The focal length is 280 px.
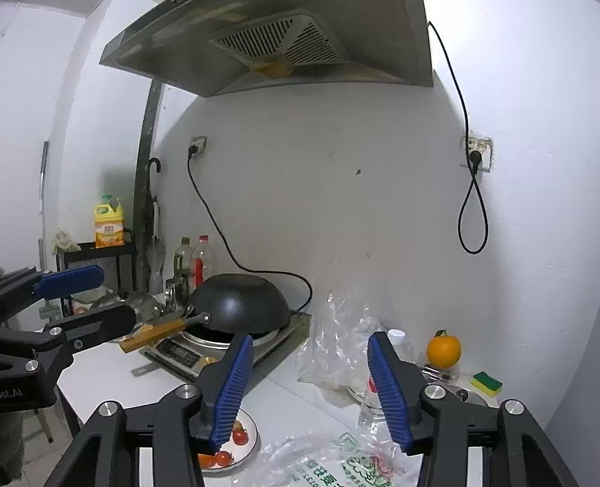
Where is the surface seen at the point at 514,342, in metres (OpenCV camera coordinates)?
(0.624, 0.277, 0.599)

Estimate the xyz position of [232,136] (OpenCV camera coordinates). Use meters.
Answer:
(-0.254, -0.409, 0.984)

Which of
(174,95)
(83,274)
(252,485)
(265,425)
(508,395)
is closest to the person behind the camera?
(83,274)

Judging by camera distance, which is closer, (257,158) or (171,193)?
(257,158)

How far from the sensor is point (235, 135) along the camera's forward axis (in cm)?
97.7

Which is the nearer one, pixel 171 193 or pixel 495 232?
pixel 495 232

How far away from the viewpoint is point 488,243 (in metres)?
0.64

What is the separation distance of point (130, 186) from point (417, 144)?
4.162 ft

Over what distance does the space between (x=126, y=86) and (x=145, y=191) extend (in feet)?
1.89

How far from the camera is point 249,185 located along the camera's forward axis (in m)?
0.96

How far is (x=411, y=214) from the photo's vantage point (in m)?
0.73

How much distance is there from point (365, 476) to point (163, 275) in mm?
1174

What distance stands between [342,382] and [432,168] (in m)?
0.60

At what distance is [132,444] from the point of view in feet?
0.17

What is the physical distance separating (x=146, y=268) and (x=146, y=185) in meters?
0.39

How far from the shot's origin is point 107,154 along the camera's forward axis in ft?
3.49

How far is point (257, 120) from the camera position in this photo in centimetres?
93.2

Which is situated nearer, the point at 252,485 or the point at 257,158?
the point at 252,485

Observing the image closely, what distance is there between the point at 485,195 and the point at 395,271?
34.3 centimetres

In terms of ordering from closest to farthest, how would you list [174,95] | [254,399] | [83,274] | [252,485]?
[83,274] → [252,485] → [254,399] → [174,95]

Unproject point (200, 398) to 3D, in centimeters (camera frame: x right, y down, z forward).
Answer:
(-2.9, 4.4, 6.7)

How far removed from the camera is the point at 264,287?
0.78 meters

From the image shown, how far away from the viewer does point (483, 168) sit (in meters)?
0.62
